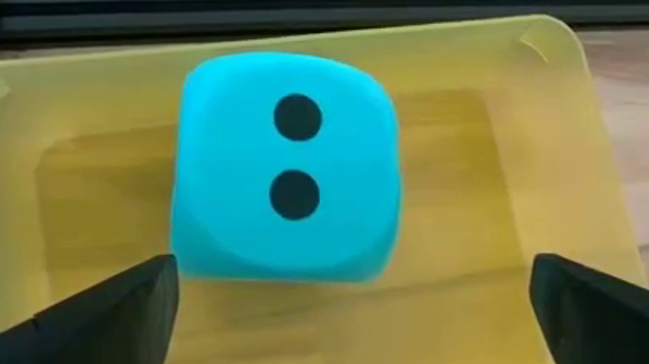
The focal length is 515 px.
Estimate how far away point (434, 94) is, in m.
0.279
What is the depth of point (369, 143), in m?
0.179
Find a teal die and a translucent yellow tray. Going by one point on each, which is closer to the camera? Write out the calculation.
Teal die: pixel (285, 167), depth: about 17.2 cm
Translucent yellow tray: pixel (545, 147), depth: about 26.5 cm
Comparison: 17.2 < 26.5
Answer: teal die
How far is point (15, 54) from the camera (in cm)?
23.3
